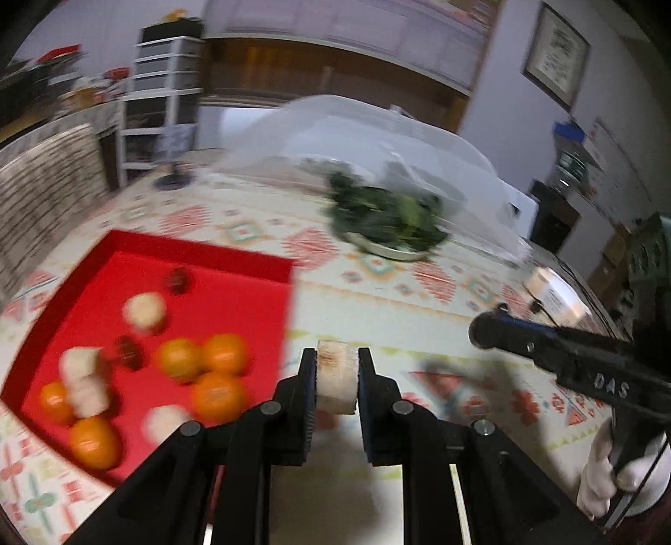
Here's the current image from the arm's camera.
**Question:** Checking: how far is the point at (377, 340) from my camera right now?
1. 0.984 m 2. 0.129 m 3. 0.499 m 4. 0.254 m
**Answer:** 4

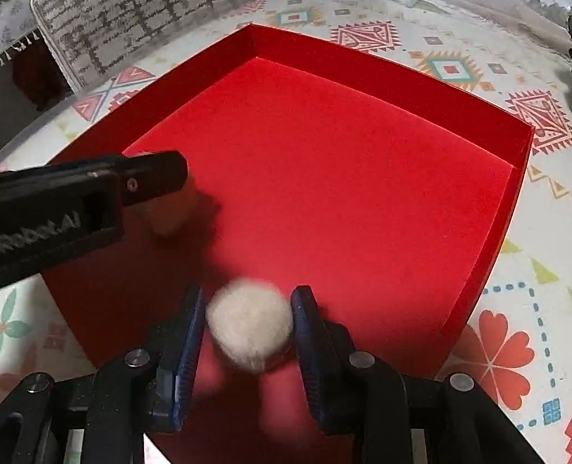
**Question:** Checking: how far is the point at (254, 267) from my camera right now?
1. 0.113 m 2. 0.162 m
**Answer:** 2

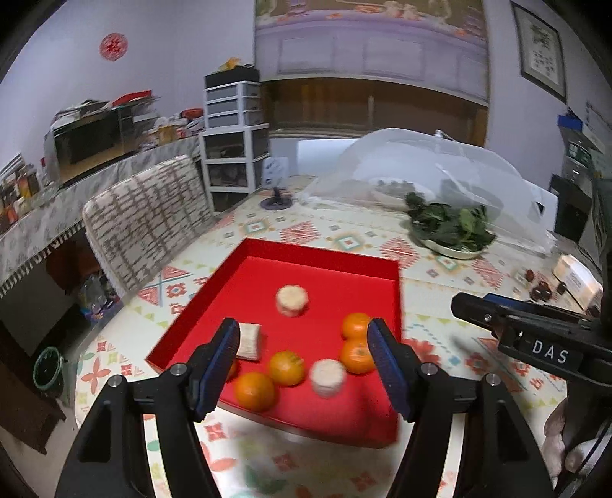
**Question:** Checking: how far is the point at (238, 356) from my camera right now?
1. 0.408 m 2. 0.108 m 3. 0.056 m 4. 0.210 m
**Answer:** 4

